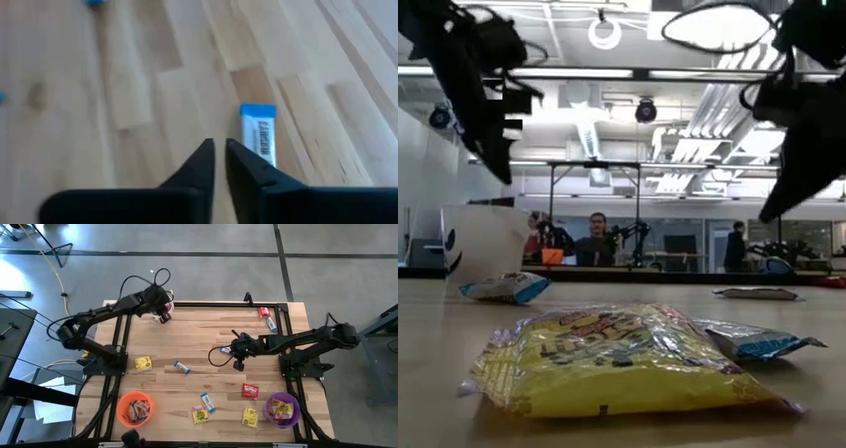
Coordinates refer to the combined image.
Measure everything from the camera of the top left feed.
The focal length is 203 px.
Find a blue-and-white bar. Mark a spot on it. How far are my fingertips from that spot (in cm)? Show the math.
Where the fingertips would meet: pixel (222, 146), depth ≈ 10.9 cm
Blue-and-white bar: pixel (258, 134), depth ≈ 18.5 cm
Forward = object depth − fingertip depth = 18.5 − 10.9 = 7.6 cm
Right of the fingertips ≈ 4.0 cm
Down from the fingertips ≈ 0.2 cm
Total distance = √(forward² + right² + down²) = √(7.6² + 4.0² + 0.2²) = 8.6 cm
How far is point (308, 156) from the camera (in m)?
0.189
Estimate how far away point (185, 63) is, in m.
0.217
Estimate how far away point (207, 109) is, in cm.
20.2
